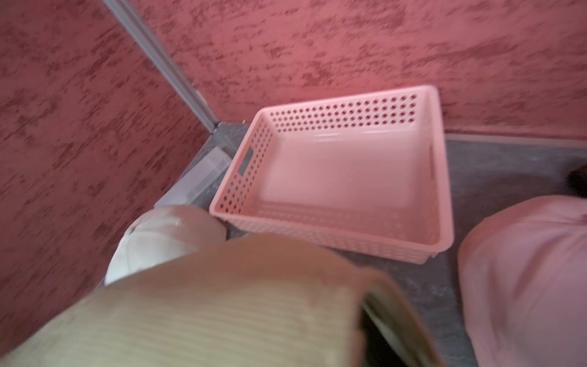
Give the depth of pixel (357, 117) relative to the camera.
0.405 m
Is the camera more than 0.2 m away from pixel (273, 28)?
Yes
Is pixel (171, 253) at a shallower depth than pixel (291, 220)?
Yes
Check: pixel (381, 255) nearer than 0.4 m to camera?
Yes
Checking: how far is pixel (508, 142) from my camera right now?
0.316 m
